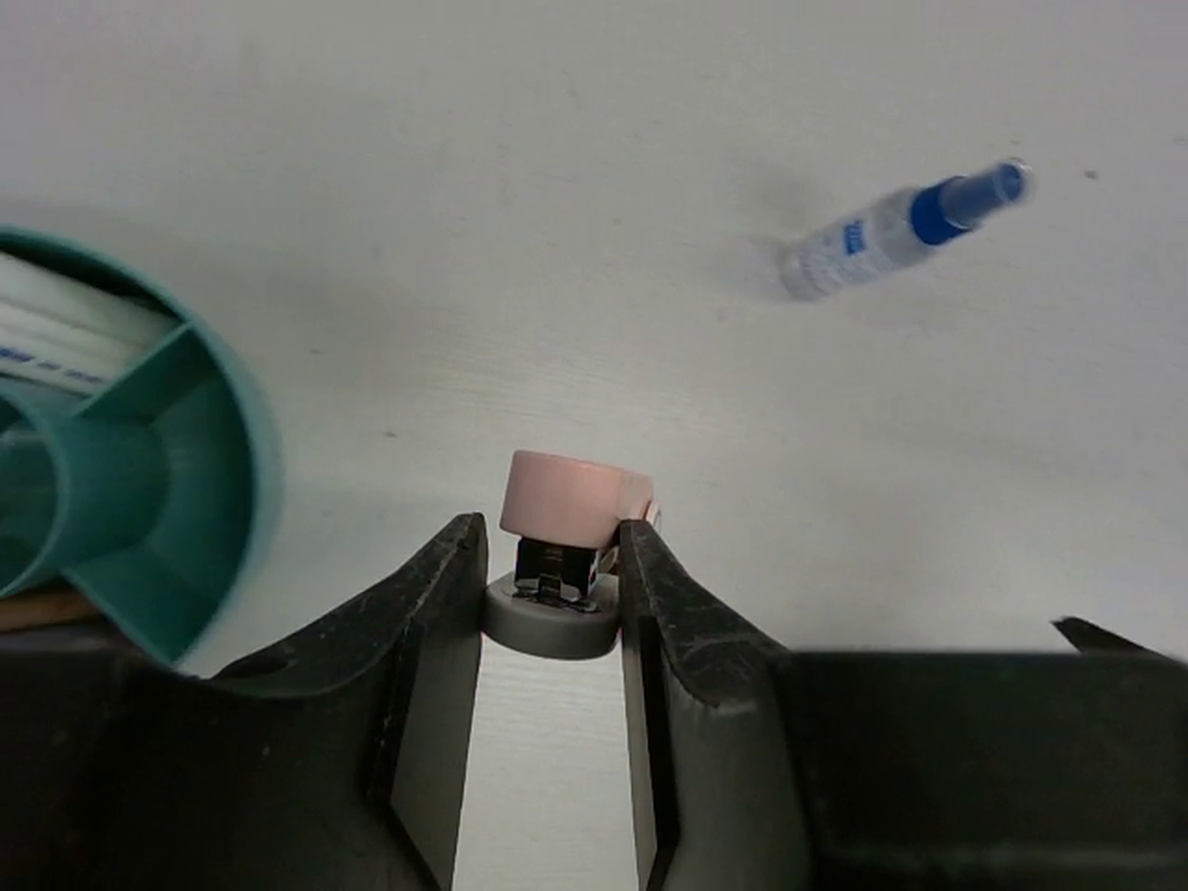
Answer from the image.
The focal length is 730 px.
### What gripper opening do I need for the small blue-capped bottle? (in mm) No need to be exact. Digits only.
30

